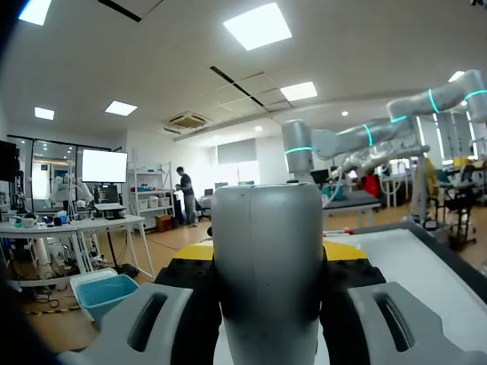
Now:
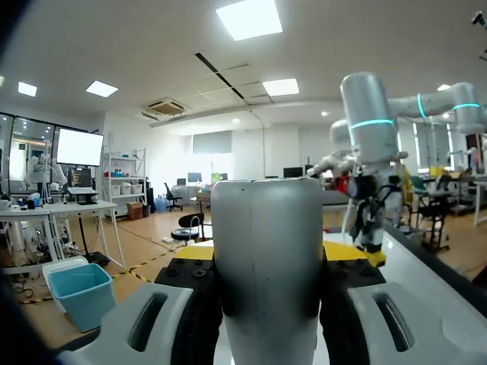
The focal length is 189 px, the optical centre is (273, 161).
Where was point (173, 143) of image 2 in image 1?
[198, 155]
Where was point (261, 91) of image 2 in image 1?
[280, 97]
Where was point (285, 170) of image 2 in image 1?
[312, 173]
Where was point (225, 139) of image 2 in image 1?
[249, 148]
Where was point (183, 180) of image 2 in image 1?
[210, 191]
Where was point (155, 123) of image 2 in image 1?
[178, 137]
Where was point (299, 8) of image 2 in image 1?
[304, 11]
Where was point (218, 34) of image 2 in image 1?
[229, 46]
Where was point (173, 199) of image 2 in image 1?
[201, 209]
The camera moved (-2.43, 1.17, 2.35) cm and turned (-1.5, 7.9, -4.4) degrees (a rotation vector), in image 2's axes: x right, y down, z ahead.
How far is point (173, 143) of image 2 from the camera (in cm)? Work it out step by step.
In image 1: (198, 155)
Lens distortion: too large to triangulate
Depth ≈ 530.0 cm
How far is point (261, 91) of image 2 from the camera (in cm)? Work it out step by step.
In image 1: (280, 97)
Lens distortion: too large to triangulate
Depth ≈ 350.9 cm
